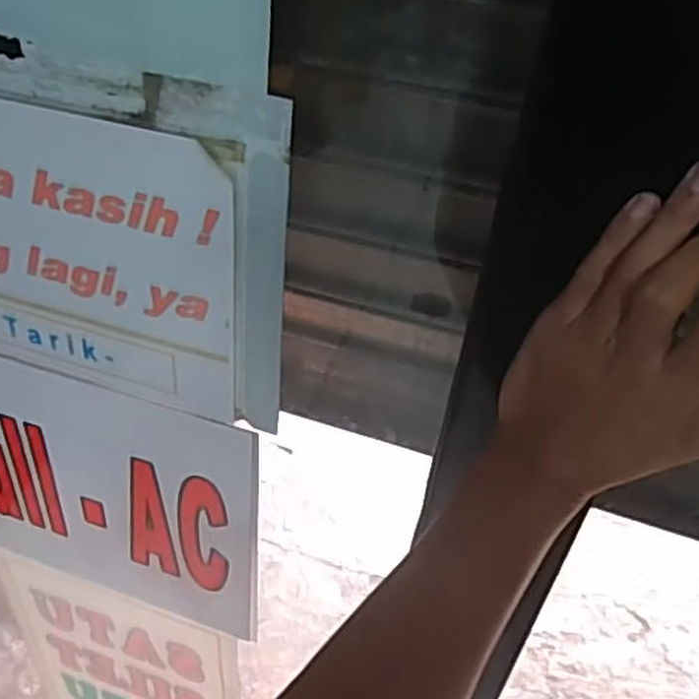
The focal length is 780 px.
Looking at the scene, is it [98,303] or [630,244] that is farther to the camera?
[98,303]

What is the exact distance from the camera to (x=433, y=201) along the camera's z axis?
0.547 m

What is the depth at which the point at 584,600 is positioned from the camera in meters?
1.734

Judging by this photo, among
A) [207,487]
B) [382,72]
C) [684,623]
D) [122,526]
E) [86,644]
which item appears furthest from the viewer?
[684,623]

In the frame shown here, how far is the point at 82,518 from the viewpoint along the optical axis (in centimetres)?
69.0

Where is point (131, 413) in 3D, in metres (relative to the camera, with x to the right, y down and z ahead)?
(-0.170, 0.050, 0.586)

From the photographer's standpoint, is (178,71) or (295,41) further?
(295,41)

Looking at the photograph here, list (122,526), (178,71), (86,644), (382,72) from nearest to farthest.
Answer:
(178,71), (382,72), (122,526), (86,644)

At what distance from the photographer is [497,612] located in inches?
15.40

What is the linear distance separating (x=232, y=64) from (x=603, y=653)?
1579 mm

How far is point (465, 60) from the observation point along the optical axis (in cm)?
48.0

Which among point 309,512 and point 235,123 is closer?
point 235,123

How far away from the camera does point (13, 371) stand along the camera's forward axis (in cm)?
59.6

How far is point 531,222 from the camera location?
0.386m

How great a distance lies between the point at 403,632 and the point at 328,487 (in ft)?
4.969

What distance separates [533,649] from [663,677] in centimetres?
25.4

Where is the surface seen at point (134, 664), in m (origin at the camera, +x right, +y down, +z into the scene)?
(-0.243, 0.355, 0.845)

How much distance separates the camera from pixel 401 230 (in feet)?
1.880

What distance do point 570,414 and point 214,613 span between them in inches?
17.73

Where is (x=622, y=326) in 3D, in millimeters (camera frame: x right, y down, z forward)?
(118, -10, 358)

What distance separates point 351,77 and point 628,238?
9.21 inches

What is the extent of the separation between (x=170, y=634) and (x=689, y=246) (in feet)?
2.126

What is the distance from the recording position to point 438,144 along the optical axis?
0.520 m
